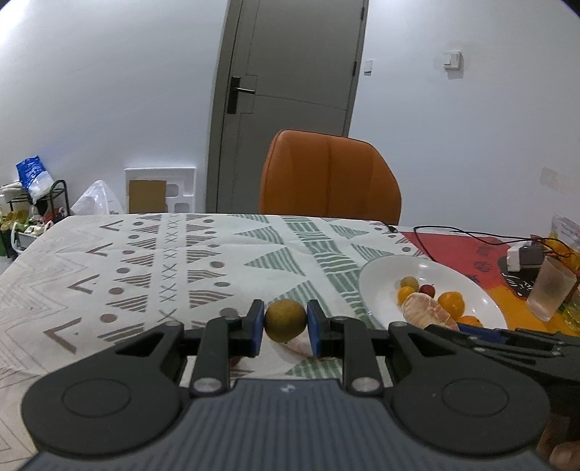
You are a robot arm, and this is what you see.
Q: Estimate the camera's range to the surface at column 168, row 53.
A. 99.1 inches
B. 46.0 inches
A: B
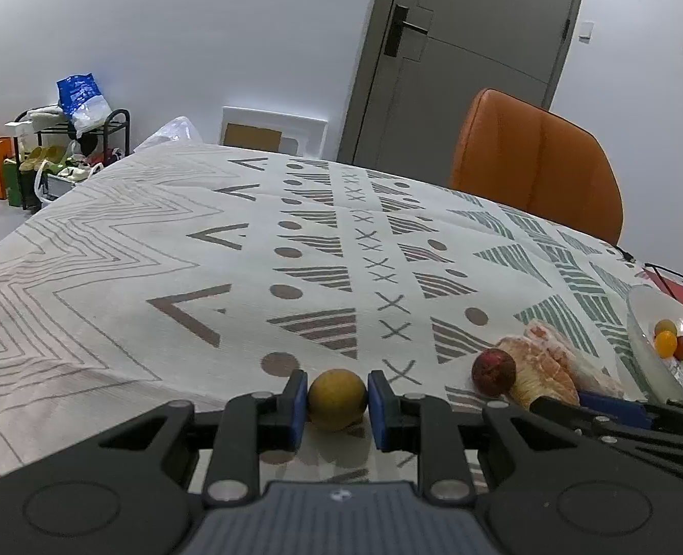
Q: Estimate the camera's range to the surface at column 406, row 22.
A. 17.9 inches
B. 50.9 inches
C. 30.2 inches
A: B
